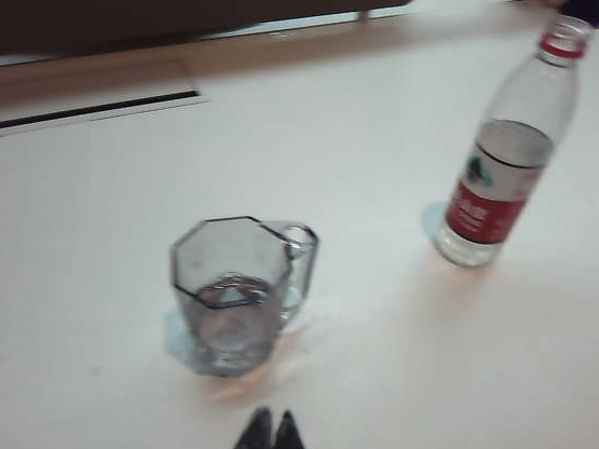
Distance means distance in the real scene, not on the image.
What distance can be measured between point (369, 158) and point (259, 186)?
13.9cm

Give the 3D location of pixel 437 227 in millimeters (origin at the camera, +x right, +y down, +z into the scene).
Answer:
(144, 3, 503)

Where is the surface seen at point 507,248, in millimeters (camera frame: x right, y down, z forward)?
(211, 25, 488)

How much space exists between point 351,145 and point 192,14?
312mm

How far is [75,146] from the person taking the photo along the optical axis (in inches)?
21.87

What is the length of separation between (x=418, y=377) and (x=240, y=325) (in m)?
0.159

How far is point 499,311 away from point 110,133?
0.459 metres

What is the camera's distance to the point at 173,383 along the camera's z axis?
1.218 feet

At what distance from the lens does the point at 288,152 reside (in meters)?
0.573

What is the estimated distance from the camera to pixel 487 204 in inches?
16.19

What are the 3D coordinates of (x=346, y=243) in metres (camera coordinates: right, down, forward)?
(0.047, 0.019, 0.481)

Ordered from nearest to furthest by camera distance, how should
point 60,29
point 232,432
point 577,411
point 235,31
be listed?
1. point 232,432
2. point 577,411
3. point 60,29
4. point 235,31

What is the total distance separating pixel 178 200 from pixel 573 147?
49.1 cm

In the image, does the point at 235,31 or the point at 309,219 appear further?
the point at 235,31

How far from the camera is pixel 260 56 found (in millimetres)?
720

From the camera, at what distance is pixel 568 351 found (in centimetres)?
40.9

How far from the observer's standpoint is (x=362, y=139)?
0.600m

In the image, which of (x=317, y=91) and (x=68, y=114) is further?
(x=317, y=91)

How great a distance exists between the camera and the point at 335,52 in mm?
746

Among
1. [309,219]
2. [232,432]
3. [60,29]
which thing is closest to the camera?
[232,432]

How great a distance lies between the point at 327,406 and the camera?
364mm

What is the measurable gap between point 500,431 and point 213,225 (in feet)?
0.855

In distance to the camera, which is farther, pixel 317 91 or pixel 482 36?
pixel 482 36
